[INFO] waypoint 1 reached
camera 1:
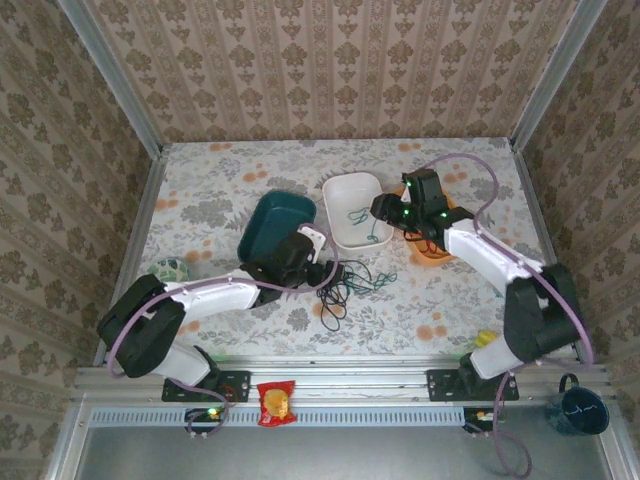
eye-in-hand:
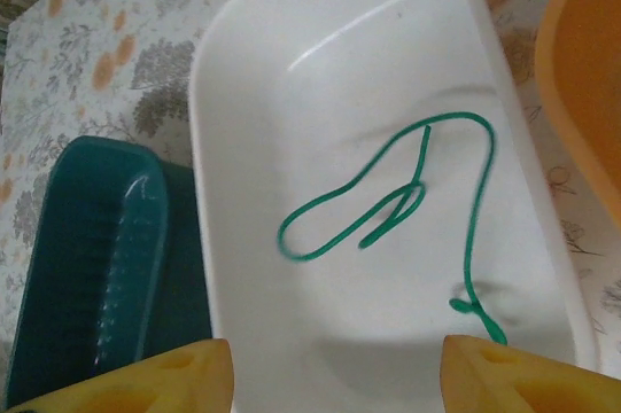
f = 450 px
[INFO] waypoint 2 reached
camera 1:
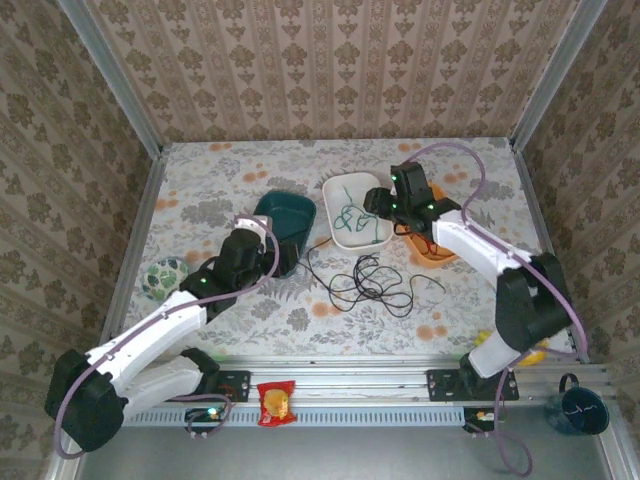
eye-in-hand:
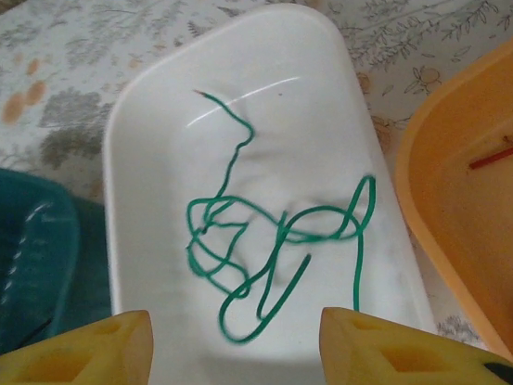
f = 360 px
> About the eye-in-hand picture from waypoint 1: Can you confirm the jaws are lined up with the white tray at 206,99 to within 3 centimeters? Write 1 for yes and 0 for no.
0
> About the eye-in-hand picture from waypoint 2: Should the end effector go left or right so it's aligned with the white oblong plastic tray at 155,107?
left
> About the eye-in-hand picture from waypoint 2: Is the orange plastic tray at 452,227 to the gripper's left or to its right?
right
